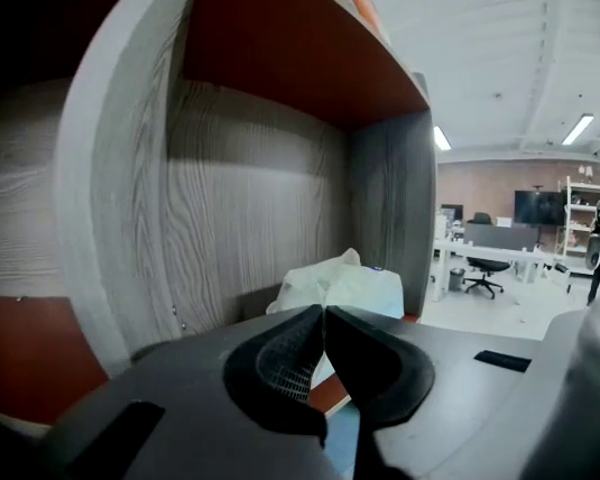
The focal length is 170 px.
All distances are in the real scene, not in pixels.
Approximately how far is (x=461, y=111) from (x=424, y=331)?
3.727 meters

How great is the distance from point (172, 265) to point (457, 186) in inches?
196.92

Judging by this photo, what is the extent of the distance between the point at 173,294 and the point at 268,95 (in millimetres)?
223

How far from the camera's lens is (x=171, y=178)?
126mm

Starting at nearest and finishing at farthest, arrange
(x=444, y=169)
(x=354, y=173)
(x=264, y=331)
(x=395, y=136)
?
1. (x=264, y=331)
2. (x=395, y=136)
3. (x=354, y=173)
4. (x=444, y=169)

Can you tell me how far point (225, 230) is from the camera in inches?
6.50

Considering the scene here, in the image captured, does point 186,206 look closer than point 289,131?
Yes

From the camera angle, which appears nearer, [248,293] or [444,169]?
[248,293]

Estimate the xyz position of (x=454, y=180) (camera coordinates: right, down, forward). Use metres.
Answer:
(3.774, -1.419, 3.005)

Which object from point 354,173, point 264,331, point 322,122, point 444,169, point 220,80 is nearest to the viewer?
point 264,331

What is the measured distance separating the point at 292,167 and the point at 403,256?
0.600 feet

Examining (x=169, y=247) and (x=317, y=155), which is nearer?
(x=169, y=247)

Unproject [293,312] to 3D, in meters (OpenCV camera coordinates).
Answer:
(-0.005, 0.045, 0.102)

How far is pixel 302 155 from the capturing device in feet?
0.656

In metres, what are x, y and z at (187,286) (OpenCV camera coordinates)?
(-0.108, 0.046, 0.150)

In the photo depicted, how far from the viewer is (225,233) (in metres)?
0.166

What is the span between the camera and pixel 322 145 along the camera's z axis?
214 millimetres

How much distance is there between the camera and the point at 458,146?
8.890 feet

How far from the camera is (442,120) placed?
80.44 inches

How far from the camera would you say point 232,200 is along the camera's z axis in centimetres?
16.4

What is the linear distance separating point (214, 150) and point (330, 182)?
0.509ft

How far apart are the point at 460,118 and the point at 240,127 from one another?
12.811 ft

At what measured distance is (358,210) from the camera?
250 mm
